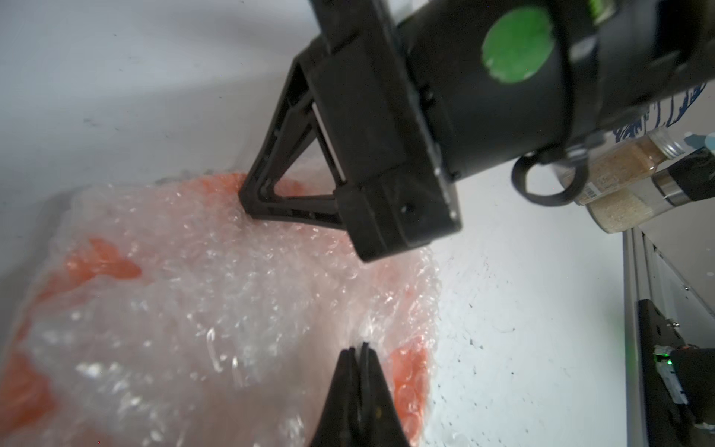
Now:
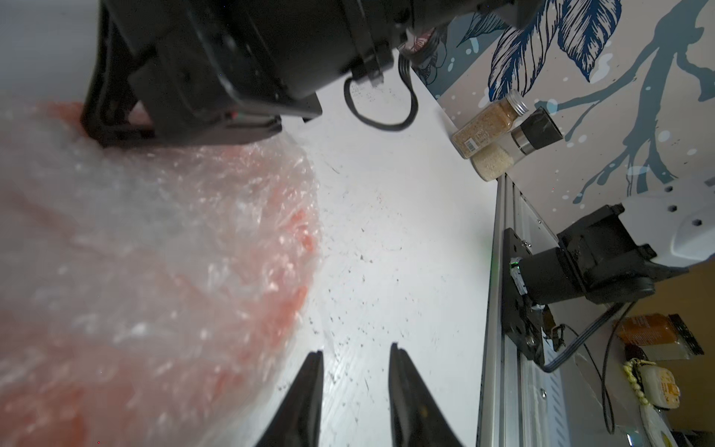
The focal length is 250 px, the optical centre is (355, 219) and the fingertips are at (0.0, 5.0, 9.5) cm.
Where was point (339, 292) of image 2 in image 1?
[449, 389]
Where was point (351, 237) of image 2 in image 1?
[459, 315]
